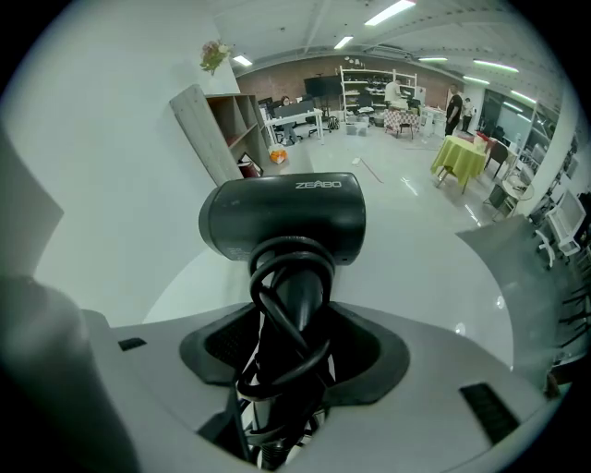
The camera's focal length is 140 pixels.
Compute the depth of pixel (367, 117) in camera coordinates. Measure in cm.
Around 350.5 centimetres.
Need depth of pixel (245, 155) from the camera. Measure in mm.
Around 874 millimetres.
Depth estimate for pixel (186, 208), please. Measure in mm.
Approximately 405 millimetres.
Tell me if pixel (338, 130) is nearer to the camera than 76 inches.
No.
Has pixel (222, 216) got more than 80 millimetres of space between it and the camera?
Yes.
